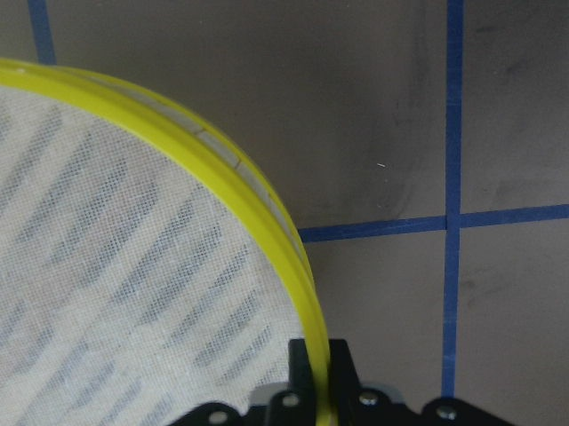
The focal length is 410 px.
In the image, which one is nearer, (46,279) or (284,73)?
(46,279)

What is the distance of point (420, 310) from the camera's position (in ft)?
0.953

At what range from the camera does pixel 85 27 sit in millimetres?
235

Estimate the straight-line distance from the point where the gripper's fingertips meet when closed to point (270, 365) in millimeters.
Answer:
21

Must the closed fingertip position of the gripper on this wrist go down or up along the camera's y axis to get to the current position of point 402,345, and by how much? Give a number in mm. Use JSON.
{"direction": "down", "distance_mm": 38}

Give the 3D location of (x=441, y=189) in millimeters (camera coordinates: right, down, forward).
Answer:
(100, -14, 270)

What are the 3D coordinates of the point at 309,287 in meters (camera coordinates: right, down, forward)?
(0.006, 0.025, 0.133)

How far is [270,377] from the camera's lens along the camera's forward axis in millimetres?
171

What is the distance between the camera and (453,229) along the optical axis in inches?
10.93

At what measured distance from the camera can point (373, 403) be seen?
111mm

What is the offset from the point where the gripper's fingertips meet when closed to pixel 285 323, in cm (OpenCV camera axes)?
(-1.2, -1.5, 0.2)

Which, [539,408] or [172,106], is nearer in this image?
[172,106]

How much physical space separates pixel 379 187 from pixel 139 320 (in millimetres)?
167

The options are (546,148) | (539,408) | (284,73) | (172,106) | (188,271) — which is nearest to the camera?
(172,106)

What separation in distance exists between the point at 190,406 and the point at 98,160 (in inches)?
4.35

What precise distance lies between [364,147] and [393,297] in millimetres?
107

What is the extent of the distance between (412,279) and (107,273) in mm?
201

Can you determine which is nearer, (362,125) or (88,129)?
(88,129)

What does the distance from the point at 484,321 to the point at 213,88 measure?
24.7 cm

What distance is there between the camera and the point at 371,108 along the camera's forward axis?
255mm

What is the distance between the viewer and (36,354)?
0.171m

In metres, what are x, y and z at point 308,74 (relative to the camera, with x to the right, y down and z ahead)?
(0.011, -0.082, 0.248)

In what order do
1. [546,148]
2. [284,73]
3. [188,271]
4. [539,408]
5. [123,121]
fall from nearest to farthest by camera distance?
1. [123,121]
2. [188,271]
3. [284,73]
4. [546,148]
5. [539,408]

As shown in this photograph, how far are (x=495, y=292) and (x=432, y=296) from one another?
4.6 centimetres

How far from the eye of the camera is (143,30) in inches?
9.32

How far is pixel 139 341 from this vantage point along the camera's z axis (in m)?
0.170

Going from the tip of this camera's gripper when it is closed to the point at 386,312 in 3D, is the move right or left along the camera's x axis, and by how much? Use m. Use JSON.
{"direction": "right", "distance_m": 0.057}
